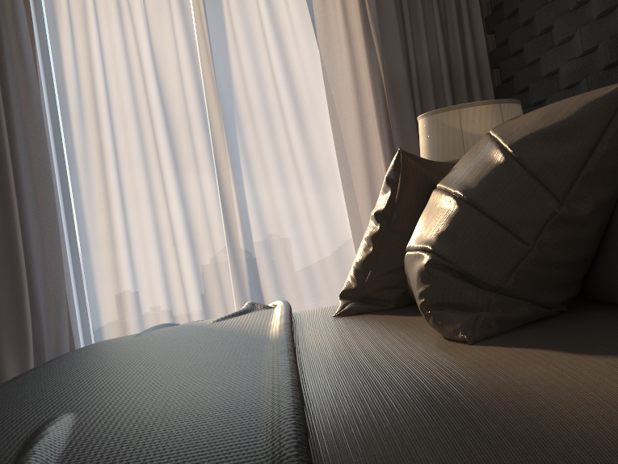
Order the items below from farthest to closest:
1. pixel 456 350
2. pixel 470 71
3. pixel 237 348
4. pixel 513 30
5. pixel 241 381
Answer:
pixel 470 71
pixel 513 30
pixel 237 348
pixel 456 350
pixel 241 381

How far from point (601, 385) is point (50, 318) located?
125 inches

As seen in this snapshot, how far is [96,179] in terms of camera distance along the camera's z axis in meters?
3.67

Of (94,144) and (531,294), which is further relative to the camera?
(94,144)

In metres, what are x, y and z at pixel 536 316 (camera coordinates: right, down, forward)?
(0.40, 0.15, 1.21)

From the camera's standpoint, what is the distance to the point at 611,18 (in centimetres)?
259

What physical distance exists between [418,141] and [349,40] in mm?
675

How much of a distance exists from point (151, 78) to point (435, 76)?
5.21 feet

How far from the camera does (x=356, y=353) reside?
121cm

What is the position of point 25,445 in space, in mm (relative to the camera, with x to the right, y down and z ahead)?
(-341, 257, 896)

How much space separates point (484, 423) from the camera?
2.50ft

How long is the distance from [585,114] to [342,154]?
2.82 meters

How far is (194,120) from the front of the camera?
3.86m

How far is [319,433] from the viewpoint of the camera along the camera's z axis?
0.81 metres

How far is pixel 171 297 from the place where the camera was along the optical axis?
373 cm

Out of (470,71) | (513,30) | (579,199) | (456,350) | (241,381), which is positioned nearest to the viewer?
(241,381)

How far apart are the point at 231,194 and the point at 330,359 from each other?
266cm

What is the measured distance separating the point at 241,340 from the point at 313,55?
2780mm

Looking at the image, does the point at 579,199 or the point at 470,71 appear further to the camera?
the point at 470,71

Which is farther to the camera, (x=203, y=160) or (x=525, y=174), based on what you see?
(x=203, y=160)

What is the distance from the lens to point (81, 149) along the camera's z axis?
3.70 meters

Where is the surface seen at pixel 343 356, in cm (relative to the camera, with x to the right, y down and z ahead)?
(6, 21, 121)

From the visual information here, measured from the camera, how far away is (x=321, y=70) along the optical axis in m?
3.96
